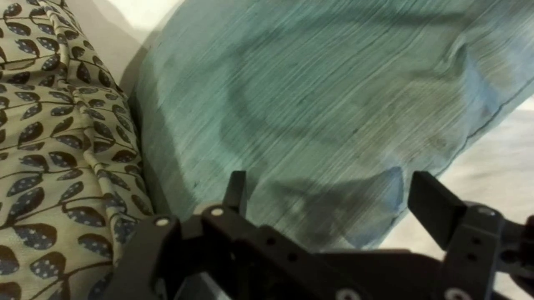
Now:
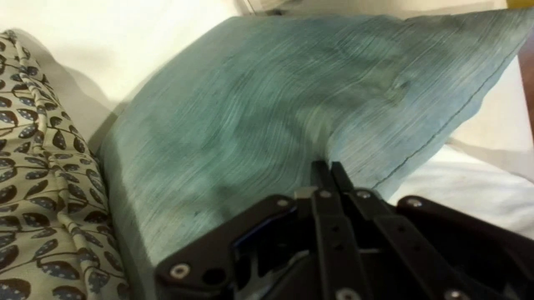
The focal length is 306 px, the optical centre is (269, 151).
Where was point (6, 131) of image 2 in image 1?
[28, 62]
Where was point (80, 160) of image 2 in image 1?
[105, 95]
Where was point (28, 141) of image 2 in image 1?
[52, 74]
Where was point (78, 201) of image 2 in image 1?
[104, 140]
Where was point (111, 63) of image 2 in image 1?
out of view
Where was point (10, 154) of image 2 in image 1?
[34, 88]
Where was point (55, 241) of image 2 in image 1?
[80, 183]
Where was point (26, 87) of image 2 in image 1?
[44, 12]
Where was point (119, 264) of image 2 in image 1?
[147, 209]
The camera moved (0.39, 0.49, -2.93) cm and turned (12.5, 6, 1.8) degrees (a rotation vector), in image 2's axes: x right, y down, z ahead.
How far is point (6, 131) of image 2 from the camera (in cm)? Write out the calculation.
In image 1: (28, 62)
Lens distortion: small
Corrected for the turn = (28, 62) rotated by (-12.5, -6, -1.8) degrees = (-20, 135)
Shift in x = -20 - 6 = -26 px
Pixels from centre = -20 - 269 = -289 px
Depth = (focal length × move right - pixels from centre × move ahead) / shift = (306 × 0.39 - (-289) × (-2.93)) / (-26) = (119.34 - 846.77) / (-26) = -727.43 / (-26) = 28.0 cm
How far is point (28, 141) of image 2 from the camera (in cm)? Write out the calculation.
In image 1: (52, 74)
Lens distortion: small
Corrected for the turn = (52, 74) rotated by (-12.5, -6, -1.8) degrees = (6, 147)
Shift in x = 6 - 28 = -22 px
Pixels from centre = 6 - 269 = -263 px
Depth = (focal length × move right - pixels from centre × move ahead) / shift = (306 × 0.39 - (-263) × (-2.93)) / (-22) = (119.34 - 770.59) / (-22) = -651.25 / (-22) = 29.6 cm
